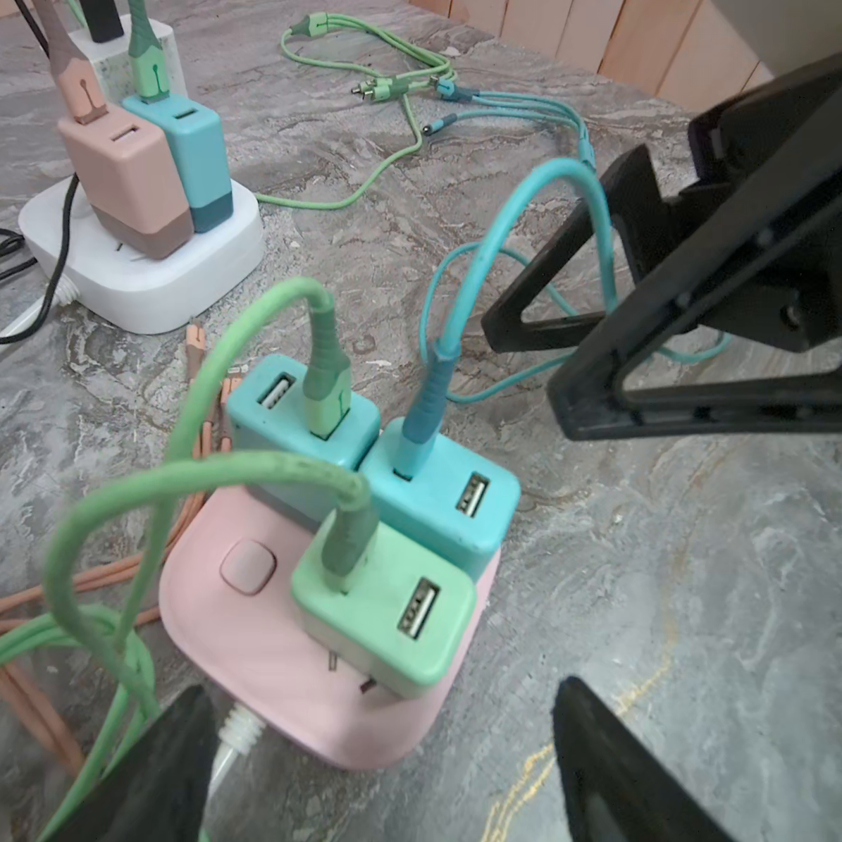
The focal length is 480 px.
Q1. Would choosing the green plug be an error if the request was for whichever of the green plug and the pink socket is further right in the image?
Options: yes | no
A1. no

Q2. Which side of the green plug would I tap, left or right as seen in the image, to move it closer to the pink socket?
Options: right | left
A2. right

